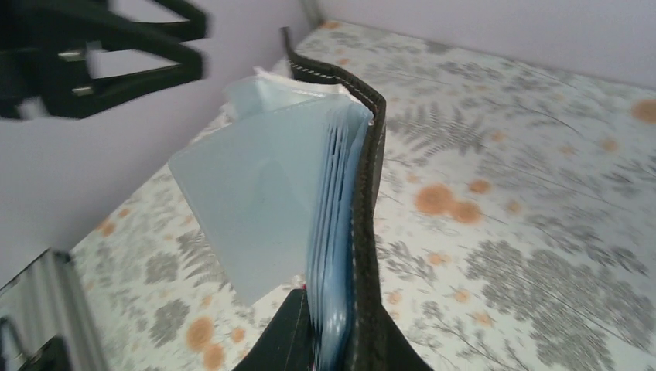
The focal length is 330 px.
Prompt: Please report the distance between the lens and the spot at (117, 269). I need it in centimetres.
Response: That's 53.7 centimetres.

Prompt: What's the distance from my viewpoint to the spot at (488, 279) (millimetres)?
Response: Its depth is about 342 millimetres.

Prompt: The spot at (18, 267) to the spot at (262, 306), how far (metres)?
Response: Somewhere around 0.528 metres.

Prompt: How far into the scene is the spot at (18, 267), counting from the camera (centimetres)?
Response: 60.8 centimetres from the camera.

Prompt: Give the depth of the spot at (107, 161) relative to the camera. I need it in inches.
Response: 24.4 inches.

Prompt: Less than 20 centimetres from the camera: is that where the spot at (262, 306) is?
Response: no

